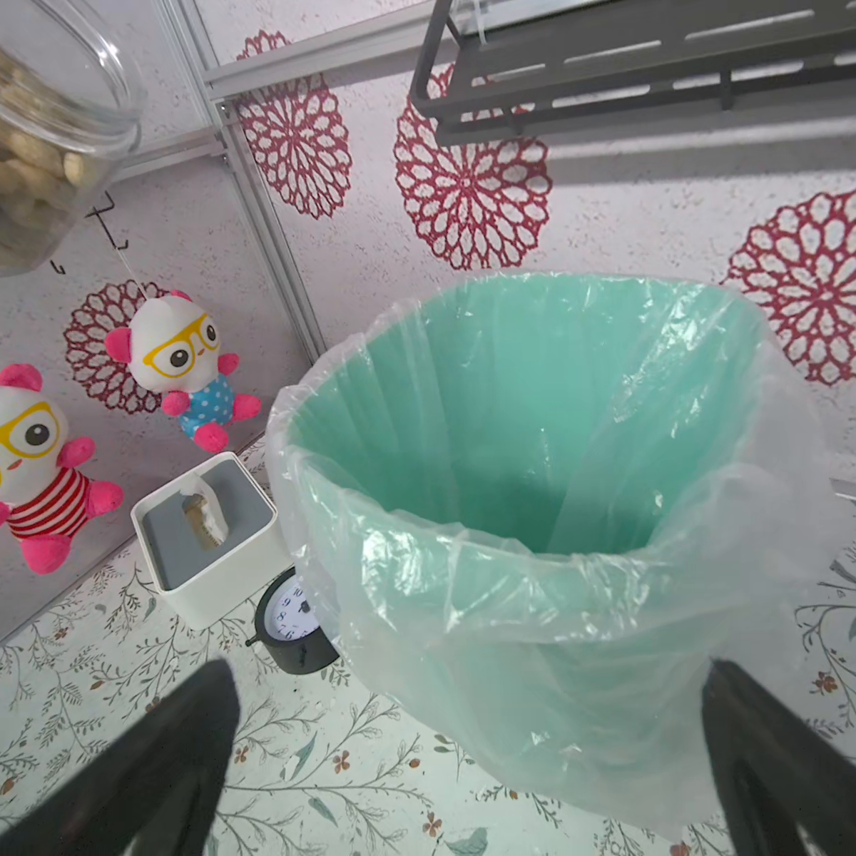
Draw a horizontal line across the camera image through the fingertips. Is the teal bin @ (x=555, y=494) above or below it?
above
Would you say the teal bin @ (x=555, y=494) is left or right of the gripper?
right
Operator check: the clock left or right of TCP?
left
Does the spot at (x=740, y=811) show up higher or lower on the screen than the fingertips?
lower
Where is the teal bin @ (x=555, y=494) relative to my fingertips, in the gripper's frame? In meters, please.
0.065 m to the right / 0.135 m down / 0.258 m forward
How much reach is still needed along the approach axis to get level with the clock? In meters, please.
0.241 m
